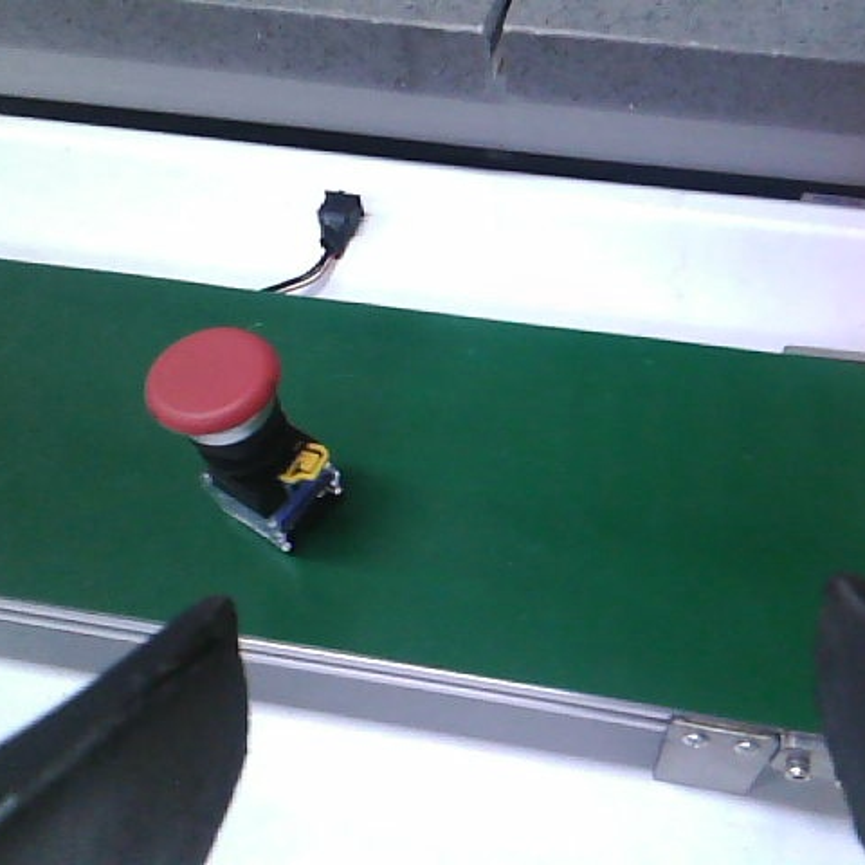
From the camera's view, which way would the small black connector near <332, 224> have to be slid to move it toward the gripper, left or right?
Right
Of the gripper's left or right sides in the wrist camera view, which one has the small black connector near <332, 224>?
Left
